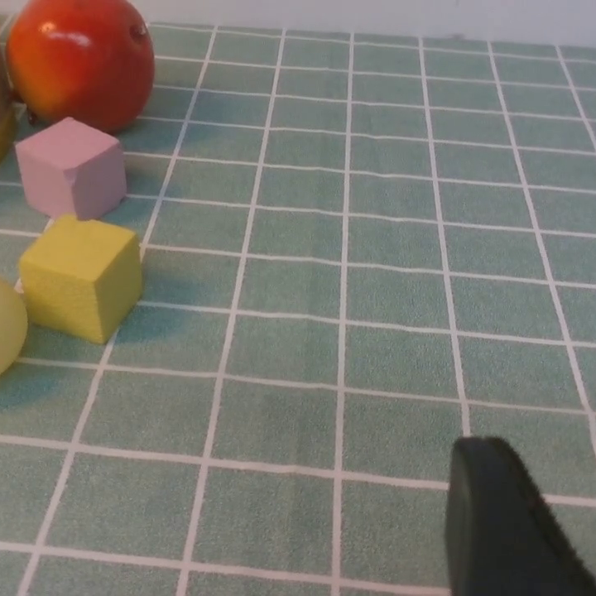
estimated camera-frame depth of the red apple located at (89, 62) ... 37.8 cm
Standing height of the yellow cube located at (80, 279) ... 3.5 cm
